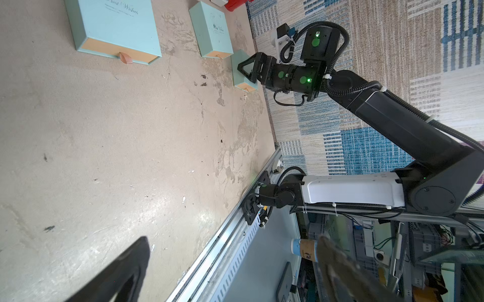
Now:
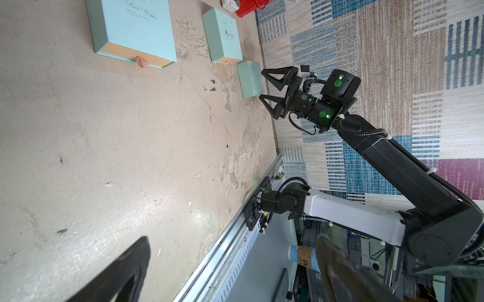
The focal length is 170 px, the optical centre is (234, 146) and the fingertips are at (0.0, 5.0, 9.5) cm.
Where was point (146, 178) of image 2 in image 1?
[136, 174]
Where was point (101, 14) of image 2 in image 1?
[78, 10]
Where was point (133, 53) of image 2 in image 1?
[115, 48]
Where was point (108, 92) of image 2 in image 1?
[92, 89]
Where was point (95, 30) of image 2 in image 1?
[74, 26]
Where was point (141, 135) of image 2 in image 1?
[128, 132]
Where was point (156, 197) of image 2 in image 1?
[147, 193]
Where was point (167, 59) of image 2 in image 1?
[151, 54]
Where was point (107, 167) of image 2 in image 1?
[94, 164]
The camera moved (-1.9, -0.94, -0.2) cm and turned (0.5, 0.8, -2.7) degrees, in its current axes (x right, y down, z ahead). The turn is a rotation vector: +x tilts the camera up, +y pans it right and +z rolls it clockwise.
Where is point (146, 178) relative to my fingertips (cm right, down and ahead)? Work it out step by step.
In image 1: (136, 174)
Lens distortion: small
With the camera's turn undone = (136, 174) rotated by (-0.5, -0.8, 2.7) degrees = (131, 171)
Parallax in x = 131 - 146 = -15 px
Pixels from centre = 131 - 234 = -103 px
Depth = (focal length × move right - pixels from centre × move ahead) / parallax = (170 × (-1.9) - (-103) × (-0.2)) / (-15) = (-323 - 20.6) / (-15) = -343.6 / (-15) = 22.9 cm
Right of the camera ≈ -11.9 cm
Down from the camera ≈ 4.0 cm
Offset = (right, down, depth) - fingertips = (-11.9, 4.0, 22.9) - (0.0, 5.0, 9.5) = (-11.9, -1.0, 13.4) cm
Between the fingers? no
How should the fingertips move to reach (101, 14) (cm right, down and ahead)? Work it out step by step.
In image 1: (78, 10)
Lens distortion: small
With the camera's turn undone = (78, 10) rotated by (-0.5, -0.8, 2.7) degrees = (81, 3)
Parallax in x = 81 - 101 = -20 px
Pixels from centre = 81 - 234 = -153 px
Depth = (focal length × move right - pixels from centre × move ahead) / parallax = (170 × (-1.9) - (-153) × (-0.2)) / (-20) = (-323 - 30.6) / (-20) = -353.6 / (-20) = 17.7 cm
Right of the camera ≈ -13.9 cm
Down from the camera ≈ -12.9 cm
Offset = (right, down, depth) - fingertips = (-13.9, -12.9, 17.7) - (0.0, 5.0, 9.5) = (-13.9, -17.9, 8.2) cm
Between the fingers? no
